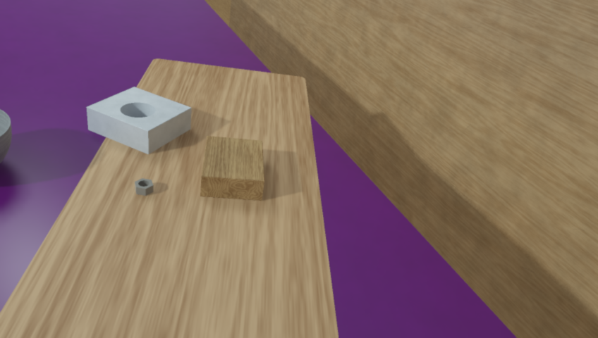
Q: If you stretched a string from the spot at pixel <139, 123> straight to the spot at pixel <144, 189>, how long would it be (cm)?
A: 11.5cm.
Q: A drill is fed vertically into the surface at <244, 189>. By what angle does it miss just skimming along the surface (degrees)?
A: 0 deg.
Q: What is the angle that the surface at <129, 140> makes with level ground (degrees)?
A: 90 deg.
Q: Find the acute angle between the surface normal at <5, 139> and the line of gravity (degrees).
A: 86 deg.
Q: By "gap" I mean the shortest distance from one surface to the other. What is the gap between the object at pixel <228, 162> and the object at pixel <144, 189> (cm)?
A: 5.4cm.
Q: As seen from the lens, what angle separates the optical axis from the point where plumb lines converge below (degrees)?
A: 59 deg.
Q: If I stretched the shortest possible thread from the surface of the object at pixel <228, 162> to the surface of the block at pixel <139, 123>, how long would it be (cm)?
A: 5.8cm.
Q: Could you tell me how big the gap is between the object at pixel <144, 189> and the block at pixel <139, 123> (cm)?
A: 7.1cm.
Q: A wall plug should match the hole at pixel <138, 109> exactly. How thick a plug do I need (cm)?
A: 4.6cm.
